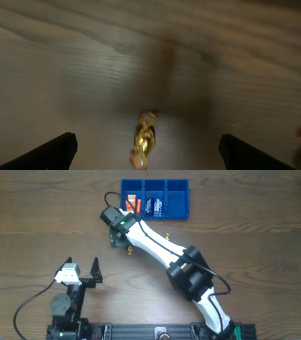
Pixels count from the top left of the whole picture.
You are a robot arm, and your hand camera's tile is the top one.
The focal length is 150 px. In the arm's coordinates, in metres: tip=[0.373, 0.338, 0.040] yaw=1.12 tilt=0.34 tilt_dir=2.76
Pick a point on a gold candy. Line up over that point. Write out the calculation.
Gold candy: pixel (145, 137)
Where the gripper would land: (151, 109)
Offset right in the image ≈ -0.005 m
Offset up in the image ≈ -0.025 m
Image right, in the arm's axes = (cos(yaw), sin(yaw)) = (cos(1.12), sin(1.12)) = (0.436, 0.900)
Image up, in the arm's axes = (-sin(yaw), cos(yaw)) = (-0.900, 0.436)
Move = offset right × image right + offset up × image up = -0.005 × (0.436, 0.900) + (-0.025) × (-0.900, 0.436) = (0.020, -0.015) m
Target = tip + move = (0.373, 0.338) + (0.020, -0.015) = (0.393, 0.323) m
Distance to move = √(0.020² + (-0.015)²) = 0.025 m
Lined up already (within 0.02 m)? 0.025 ≥ 0.02, so no
